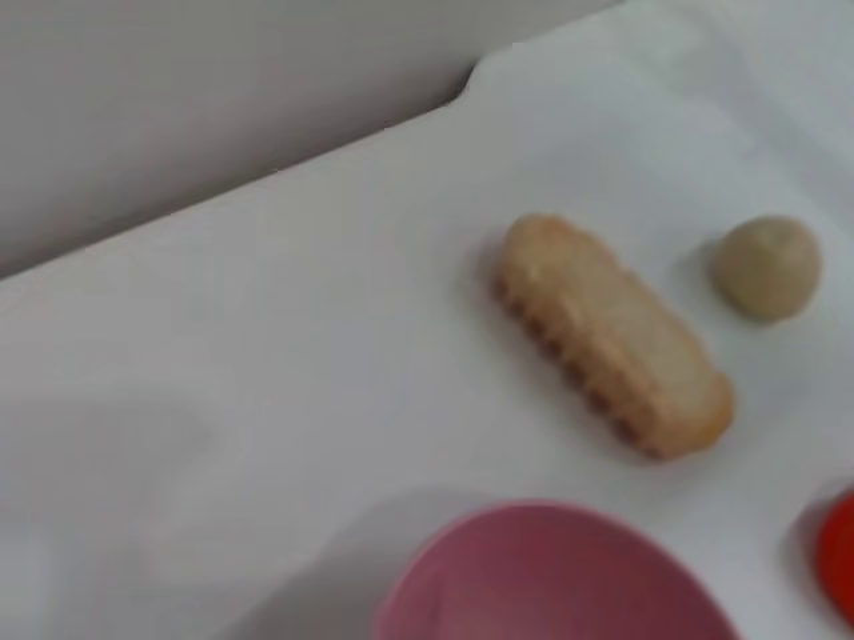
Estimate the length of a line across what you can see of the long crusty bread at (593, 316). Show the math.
Real size ≈ 14.4 cm
Endpoints: (510, 228), (713, 441)
Size in the image = √((713 − 510)² + (441 − 228)²) = 294 px
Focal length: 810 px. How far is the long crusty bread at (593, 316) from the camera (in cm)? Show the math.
Depth = focal length × real size / size in the image = 810 × 14.4 / 294 = 39.7 cm
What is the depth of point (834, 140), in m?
0.58
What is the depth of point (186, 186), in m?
0.44
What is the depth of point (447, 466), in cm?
37.2
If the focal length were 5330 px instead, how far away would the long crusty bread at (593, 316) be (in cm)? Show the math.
Depth = focal length × real size / size in the image = 5330 × 14.4 / 294 = 261.1 cm
